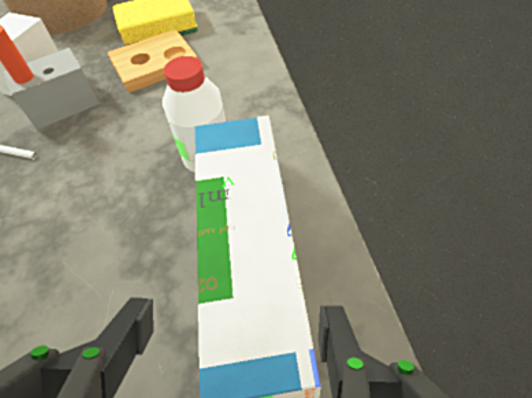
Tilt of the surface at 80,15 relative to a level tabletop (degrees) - 87°
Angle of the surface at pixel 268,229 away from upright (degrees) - 90°
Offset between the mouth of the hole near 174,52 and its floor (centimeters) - 0.7 centimetres
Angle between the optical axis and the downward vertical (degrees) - 35°
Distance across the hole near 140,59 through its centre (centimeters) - 2.4 centimetres
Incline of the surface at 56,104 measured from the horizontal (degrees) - 90°
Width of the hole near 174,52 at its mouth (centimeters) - 2.7 centimetres
